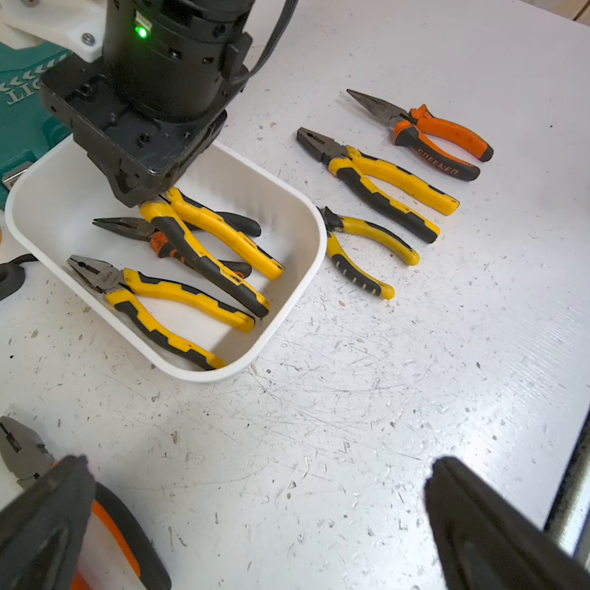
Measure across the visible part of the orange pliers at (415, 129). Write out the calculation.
Physical span ≈ 4.5 cm
Endpoints: (406, 147), (427, 109)
Span in pixels = √((427 - 406)² + (147 - 109)²) = 43 px
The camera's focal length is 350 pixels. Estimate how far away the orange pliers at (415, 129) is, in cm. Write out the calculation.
Depth = focal length × physical span / span in pixels = 350 × 4.5 / 43 = 36.6 cm
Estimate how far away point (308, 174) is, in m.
0.374
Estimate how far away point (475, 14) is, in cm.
49.3
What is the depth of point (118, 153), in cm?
17.3
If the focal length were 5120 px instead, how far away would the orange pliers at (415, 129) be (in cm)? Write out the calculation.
Depth = focal length × physical span / span in pixels = 5120 × 4.5 / 43 = 535.8 cm
